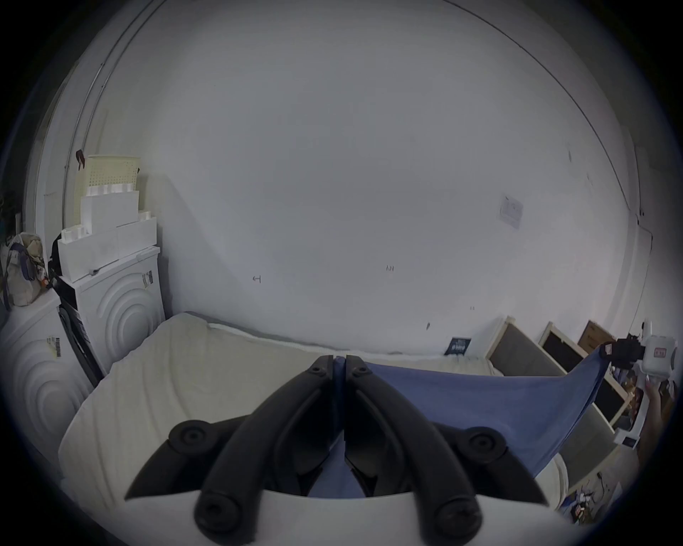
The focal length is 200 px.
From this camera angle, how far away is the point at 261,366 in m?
0.754

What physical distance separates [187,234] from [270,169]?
0.580 meters

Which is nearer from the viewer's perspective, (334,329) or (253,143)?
(253,143)

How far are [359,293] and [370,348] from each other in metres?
0.353

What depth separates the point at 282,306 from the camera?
39.75 inches

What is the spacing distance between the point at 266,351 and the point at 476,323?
4.094 feet

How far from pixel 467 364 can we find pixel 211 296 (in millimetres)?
1601

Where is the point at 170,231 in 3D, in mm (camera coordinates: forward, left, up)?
(866, 977, 243)

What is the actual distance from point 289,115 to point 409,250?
87.5 cm

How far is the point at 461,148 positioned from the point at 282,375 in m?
1.372

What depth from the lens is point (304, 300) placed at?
39.51 inches

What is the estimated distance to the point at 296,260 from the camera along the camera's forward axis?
94.4cm

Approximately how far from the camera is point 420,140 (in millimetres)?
780

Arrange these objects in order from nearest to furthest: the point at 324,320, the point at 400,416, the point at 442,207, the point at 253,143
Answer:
1. the point at 400,416
2. the point at 253,143
3. the point at 442,207
4. the point at 324,320

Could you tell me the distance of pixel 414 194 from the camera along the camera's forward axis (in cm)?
86.4

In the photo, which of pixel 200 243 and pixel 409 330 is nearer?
pixel 200 243

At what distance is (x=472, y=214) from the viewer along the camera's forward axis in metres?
0.893

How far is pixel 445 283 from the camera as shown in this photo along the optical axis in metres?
1.006

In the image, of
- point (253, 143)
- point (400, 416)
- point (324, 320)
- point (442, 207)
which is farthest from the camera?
point (324, 320)

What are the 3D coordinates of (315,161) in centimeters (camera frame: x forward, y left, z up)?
(80.9, 11.7, 50.5)

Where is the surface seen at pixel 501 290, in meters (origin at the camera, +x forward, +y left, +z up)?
(1.038, -1.026, -0.110)

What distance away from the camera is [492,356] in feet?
3.455

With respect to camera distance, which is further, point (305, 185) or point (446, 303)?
point (446, 303)
